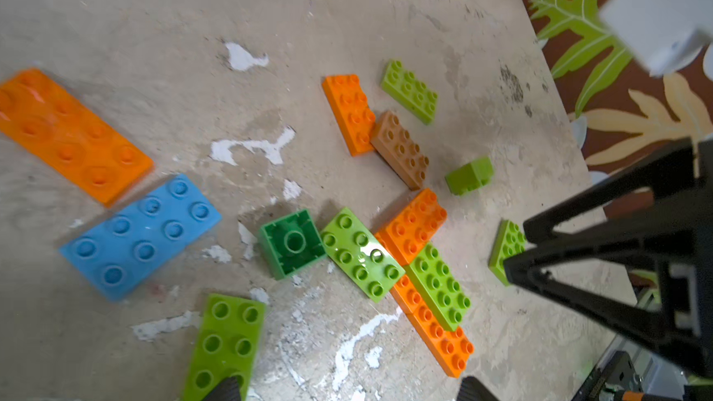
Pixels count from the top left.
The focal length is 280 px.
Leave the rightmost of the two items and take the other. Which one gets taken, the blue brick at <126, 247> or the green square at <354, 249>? The blue brick.
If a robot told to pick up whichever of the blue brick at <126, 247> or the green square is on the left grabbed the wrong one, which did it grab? The green square.
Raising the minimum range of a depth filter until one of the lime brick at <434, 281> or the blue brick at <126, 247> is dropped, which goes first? The blue brick.
